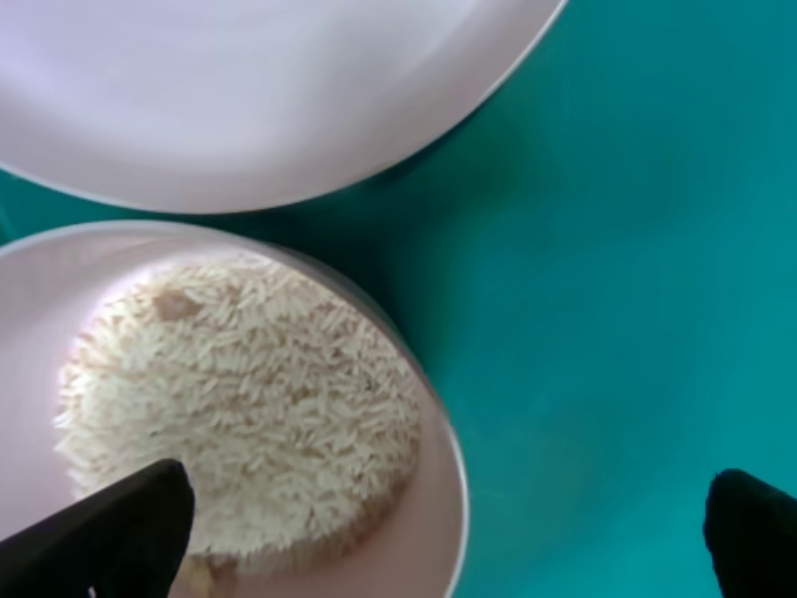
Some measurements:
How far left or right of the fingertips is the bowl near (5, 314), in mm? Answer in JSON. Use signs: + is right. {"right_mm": -93}
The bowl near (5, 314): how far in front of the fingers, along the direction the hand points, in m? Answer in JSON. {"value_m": 0.029}
